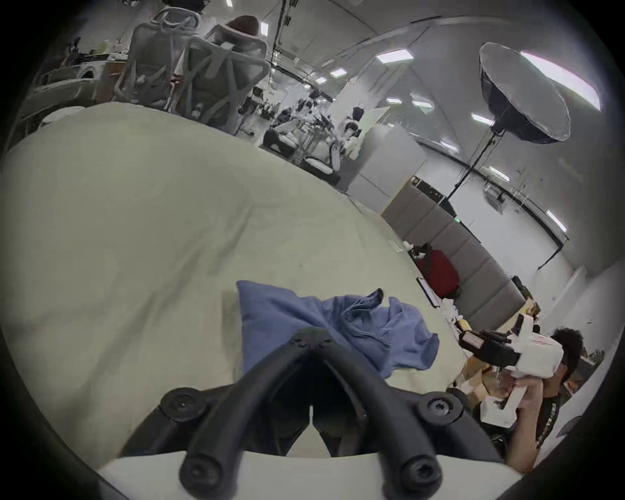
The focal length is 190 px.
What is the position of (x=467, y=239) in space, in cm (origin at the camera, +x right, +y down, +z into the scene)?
(84.7, -5.9, 78.6)

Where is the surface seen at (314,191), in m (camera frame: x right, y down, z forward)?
(0.005, -0.248, 0.758)

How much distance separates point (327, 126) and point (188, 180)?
287.3 cm

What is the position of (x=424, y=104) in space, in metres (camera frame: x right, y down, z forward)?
(4.115, -5.433, 4.616)

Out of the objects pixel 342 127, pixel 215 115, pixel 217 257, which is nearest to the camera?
pixel 217 257

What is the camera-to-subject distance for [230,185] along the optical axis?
39.5cm

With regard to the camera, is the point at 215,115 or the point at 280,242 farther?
the point at 215,115

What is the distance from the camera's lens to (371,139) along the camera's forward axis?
10.062 feet

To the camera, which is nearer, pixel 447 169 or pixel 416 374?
pixel 416 374

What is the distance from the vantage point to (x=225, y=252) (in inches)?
9.77

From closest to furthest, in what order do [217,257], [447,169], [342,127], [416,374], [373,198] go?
[217,257], [416,374], [342,127], [373,198], [447,169]

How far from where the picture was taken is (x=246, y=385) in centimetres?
5.7

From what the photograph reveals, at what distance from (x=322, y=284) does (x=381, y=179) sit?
11.165 ft

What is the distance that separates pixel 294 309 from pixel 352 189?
3381 mm

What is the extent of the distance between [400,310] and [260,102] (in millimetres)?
1512

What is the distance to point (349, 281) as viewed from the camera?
393mm

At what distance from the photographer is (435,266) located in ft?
2.671

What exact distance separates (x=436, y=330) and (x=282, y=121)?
415.2cm

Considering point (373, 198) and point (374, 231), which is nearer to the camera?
point (374, 231)

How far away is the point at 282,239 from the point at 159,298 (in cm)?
24.9

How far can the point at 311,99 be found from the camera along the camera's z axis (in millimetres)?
2781

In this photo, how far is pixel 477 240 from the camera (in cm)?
75.4

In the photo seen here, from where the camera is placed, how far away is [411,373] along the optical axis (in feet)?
0.894
